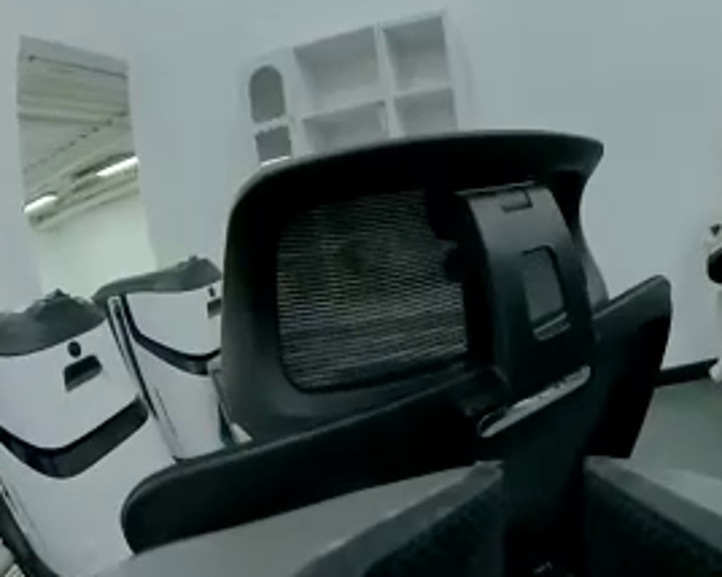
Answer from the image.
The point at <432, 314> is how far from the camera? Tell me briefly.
About 251 millimeters.
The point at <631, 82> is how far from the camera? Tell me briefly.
About 1359 millimeters.
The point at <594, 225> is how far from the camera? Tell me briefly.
About 1582 millimeters.
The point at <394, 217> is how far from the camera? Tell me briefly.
About 238 millimeters.
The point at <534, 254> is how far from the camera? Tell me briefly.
About 209 millimeters.
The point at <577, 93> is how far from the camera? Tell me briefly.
About 1462 millimeters.
